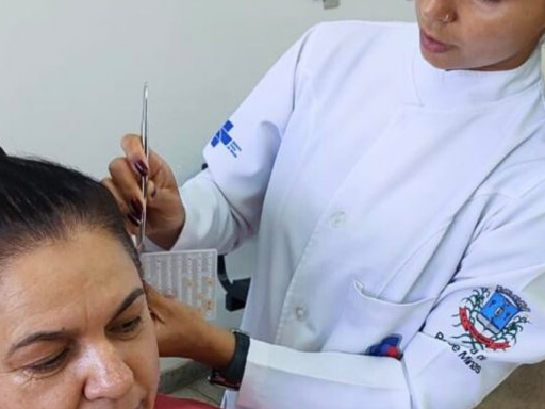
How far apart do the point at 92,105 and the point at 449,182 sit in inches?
52.1

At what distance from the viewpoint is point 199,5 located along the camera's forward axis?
225 centimetres

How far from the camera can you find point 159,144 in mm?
2310

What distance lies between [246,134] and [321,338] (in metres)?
0.32

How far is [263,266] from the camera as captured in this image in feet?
3.88

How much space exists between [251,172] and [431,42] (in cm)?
35

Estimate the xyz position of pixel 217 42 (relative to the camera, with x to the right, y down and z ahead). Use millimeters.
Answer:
(-161, -476, 2331)

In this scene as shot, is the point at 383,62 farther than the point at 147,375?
Yes

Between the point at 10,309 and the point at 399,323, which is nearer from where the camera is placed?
the point at 10,309

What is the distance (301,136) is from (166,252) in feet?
0.84

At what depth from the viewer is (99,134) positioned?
2.15 metres

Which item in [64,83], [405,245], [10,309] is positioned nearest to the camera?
[10,309]

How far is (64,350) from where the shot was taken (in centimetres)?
82

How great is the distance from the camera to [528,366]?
9.50 ft

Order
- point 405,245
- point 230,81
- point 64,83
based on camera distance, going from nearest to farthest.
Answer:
point 405,245
point 64,83
point 230,81

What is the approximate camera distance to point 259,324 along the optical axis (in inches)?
47.6

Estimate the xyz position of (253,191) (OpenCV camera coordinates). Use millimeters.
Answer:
(-28, -20, 1211)

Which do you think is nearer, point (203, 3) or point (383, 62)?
point (383, 62)

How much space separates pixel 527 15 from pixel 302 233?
403 millimetres

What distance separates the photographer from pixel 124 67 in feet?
7.04

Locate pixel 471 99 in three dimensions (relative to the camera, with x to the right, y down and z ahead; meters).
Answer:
(0.26, -0.14, 1.04)

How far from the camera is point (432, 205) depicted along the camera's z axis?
40.0 inches

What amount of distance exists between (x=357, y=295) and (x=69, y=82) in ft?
4.17
